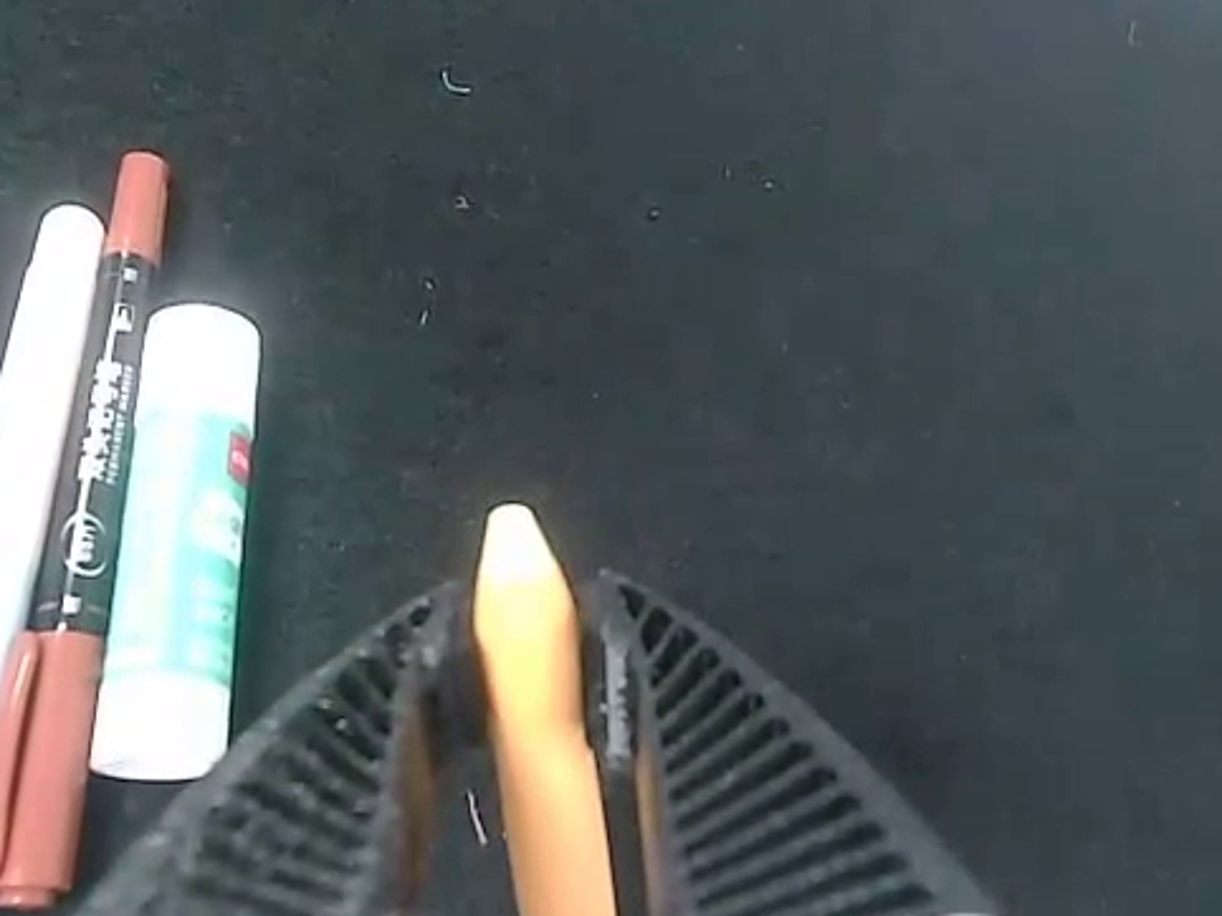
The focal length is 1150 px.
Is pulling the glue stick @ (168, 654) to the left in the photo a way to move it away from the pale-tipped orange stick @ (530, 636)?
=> yes
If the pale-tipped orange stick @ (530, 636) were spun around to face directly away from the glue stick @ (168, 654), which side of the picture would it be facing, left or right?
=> right
